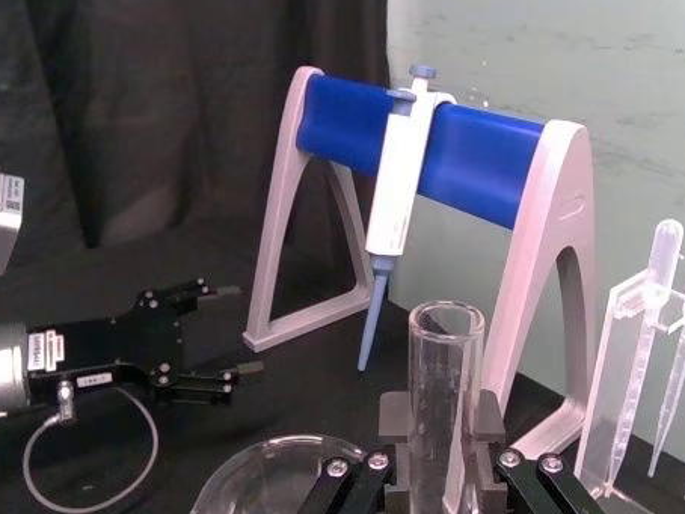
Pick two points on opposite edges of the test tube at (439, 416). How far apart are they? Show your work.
Real span ≈ 1.5 cm
Opposite edges: (412, 416), (476, 417)
Span in the image = √((476 − 412)² + (417 − 416)²) = 64 px
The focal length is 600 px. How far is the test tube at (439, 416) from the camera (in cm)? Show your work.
Distance = focal length × real span ÷ span in the image = 600 × 1.5 ÷ 64 = 14.1 cm
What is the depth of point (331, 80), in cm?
52.0
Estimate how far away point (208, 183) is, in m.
0.883
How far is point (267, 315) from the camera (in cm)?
60.7
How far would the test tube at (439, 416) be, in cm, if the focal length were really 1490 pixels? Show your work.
Distance = focal length × real span ÷ span in the image = 1490 × 1.5 ÷ 64 = 34.9 cm
